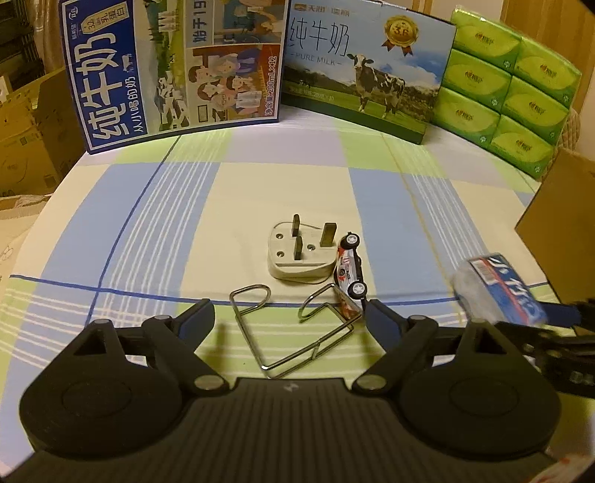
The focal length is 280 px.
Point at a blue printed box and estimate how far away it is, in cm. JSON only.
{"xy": [153, 69], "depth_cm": 25.7}
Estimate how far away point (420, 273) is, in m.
0.22
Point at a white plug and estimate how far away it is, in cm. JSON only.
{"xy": [302, 252], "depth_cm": 19.7}
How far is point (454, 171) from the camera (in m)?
0.34
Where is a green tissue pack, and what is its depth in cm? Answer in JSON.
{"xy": [469, 76], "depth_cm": 35.2}
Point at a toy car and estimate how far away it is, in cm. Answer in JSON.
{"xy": [348, 270], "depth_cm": 17.6}
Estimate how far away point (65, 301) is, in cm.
16.4
